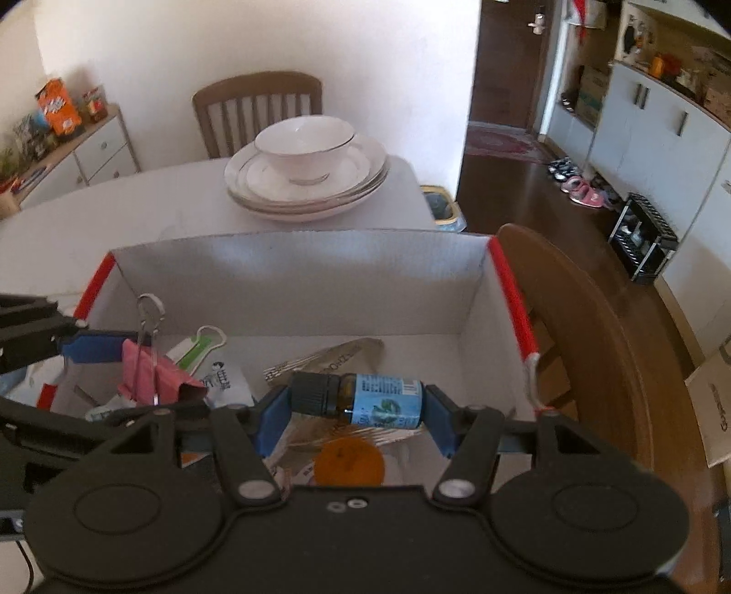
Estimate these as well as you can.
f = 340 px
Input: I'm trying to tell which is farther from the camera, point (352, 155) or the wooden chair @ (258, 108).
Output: The wooden chair @ (258, 108).
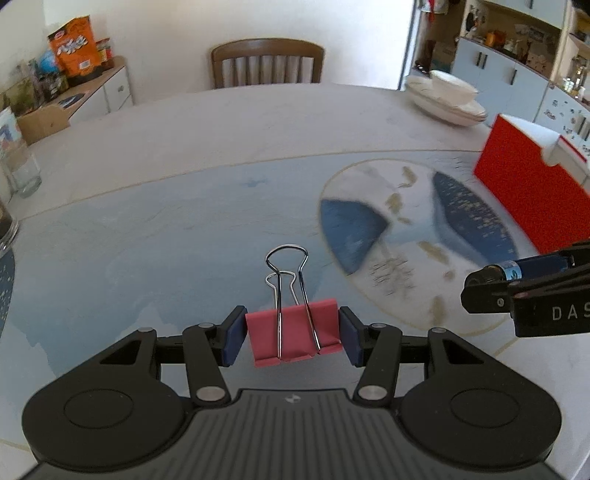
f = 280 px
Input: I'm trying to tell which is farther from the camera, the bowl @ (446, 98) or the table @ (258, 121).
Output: The bowl.
